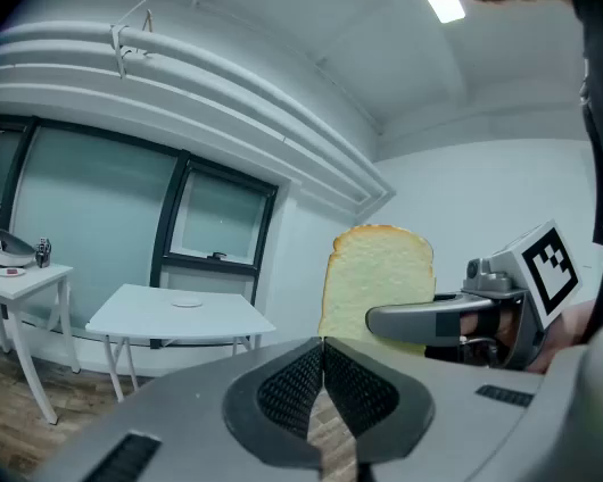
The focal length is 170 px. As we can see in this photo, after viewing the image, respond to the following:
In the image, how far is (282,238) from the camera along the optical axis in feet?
5.02

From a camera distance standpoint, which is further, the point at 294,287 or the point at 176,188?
the point at 294,287

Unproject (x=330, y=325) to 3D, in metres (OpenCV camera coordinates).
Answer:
(0.024, 0.074, 0.138)

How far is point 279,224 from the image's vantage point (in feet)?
5.08

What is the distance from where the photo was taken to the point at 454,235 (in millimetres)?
1171

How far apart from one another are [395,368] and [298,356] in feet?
0.16

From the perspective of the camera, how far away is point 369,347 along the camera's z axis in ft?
0.28

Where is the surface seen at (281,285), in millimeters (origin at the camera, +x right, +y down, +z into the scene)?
(-186, 411, 1542)

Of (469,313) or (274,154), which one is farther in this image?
(274,154)

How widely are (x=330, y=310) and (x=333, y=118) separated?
2137mm

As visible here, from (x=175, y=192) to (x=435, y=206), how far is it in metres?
2.31

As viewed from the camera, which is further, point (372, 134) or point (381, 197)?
point (372, 134)

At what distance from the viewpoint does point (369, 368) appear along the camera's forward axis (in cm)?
6.1

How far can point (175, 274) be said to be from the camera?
1330 mm

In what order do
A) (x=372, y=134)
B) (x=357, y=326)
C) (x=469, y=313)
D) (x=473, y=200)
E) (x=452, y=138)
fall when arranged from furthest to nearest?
1. (x=372, y=134)
2. (x=452, y=138)
3. (x=473, y=200)
4. (x=357, y=326)
5. (x=469, y=313)

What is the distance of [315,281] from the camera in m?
1.77

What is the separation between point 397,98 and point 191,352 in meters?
3.60

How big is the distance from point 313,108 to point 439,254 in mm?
1885

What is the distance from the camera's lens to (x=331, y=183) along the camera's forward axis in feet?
6.13

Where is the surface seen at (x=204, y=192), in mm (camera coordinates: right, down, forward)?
(-886, -442, 1457)

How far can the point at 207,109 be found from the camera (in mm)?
1033

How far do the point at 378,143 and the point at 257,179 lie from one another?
1.75 meters

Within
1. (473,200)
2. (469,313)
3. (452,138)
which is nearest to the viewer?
(469,313)
